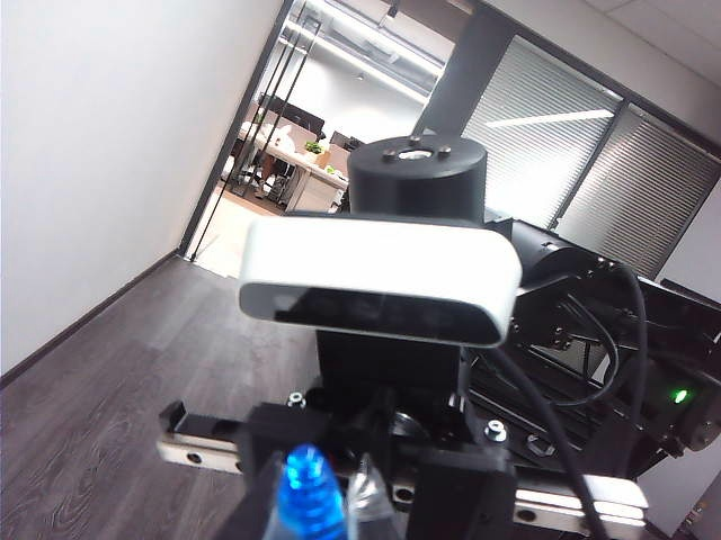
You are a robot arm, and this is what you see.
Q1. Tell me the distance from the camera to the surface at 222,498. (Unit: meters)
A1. Approx. 1.30 metres.

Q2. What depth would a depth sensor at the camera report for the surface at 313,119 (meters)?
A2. Approx. 2.76 metres.

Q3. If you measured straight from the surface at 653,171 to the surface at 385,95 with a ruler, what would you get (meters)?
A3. Approx. 1.40 metres.

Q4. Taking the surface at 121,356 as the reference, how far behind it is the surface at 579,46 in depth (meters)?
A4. Approx. 0.71 metres.

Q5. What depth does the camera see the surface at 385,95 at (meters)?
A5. Approx. 2.77 metres.

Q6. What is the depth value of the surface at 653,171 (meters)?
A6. Approx. 2.48 metres.

